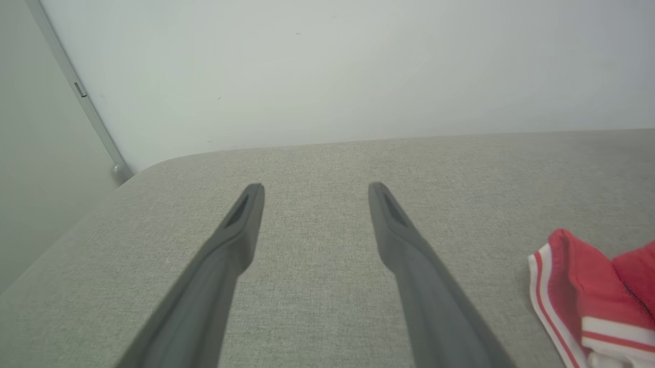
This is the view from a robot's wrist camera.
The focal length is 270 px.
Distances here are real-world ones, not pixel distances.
The segment joining the spot at pixel 255,325 and the spot at pixel 112,259 has a length of 189 mm.
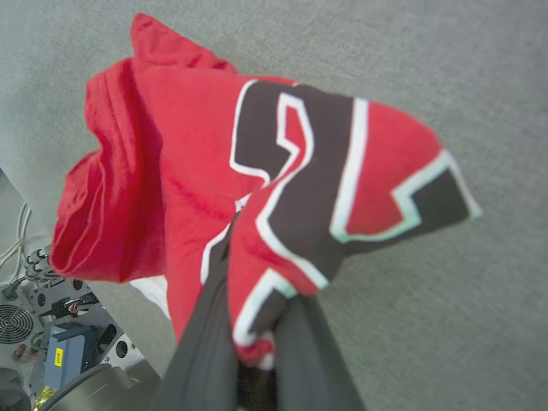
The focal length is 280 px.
The segment joining the spot at pixel 367,306 and the spot at pixel 118,89 has a length of 181 mm.
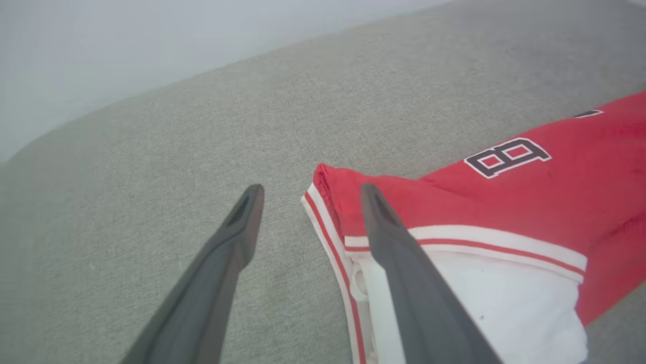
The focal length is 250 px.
The segment joining the spot at pixel 154,70 and the spot at pixel 184,126 has a length of 338 mm.
